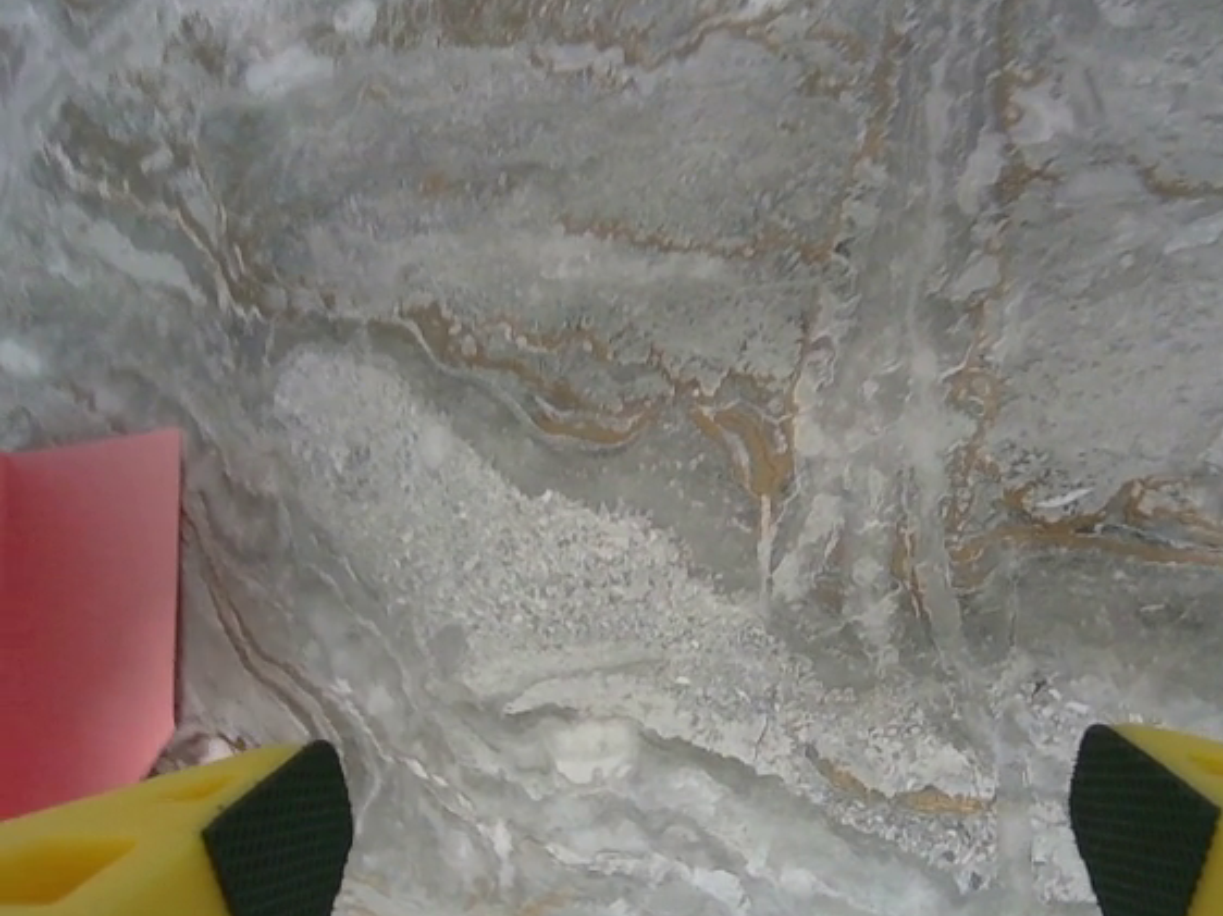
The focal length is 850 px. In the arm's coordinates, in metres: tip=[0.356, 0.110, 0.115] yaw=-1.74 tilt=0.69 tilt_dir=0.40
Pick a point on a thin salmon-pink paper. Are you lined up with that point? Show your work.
Thin salmon-pink paper: at (90, 512)
Where the gripper would land if it went straight down: (893, 666)
Error right in the image ≈ -0.273 m
Error up in the image ≈ 0.044 m
Image right, in the arm's axes = (cos(yaw), sin(yaw)) = (cos(-1.74), sin(-1.74)) = (-0.168, -0.986)
Image up, in the arm's axes = (-sin(yaw), cos(yaw)) = (0.986, -0.168)
Move = error right × image right + error up × image up = -0.273 × (-0.168, -0.986) + 0.044 × (0.986, -0.168) = (0.089, 0.262) m
New position = tip + move = (0.356, 0.110) + (0.089, 0.262) = (0.445, 0.372) m
Length of the move = √(0.089² + 0.262²) = 0.277 m
Lined up (within 0.02 m)? 0.277 ≥ 0.02, so no
